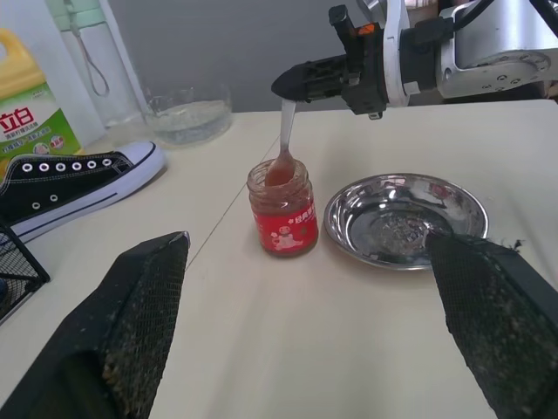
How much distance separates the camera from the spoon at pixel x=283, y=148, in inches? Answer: Close to 12.7 in.
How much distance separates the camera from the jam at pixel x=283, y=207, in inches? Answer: Close to 11.3 in.
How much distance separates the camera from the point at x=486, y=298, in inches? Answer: Close to 2.8 in.
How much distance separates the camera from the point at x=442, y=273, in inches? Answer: Close to 3.6 in.
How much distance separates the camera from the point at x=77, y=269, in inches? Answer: Close to 14.2 in.
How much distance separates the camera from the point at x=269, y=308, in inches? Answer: Close to 11.0 in.
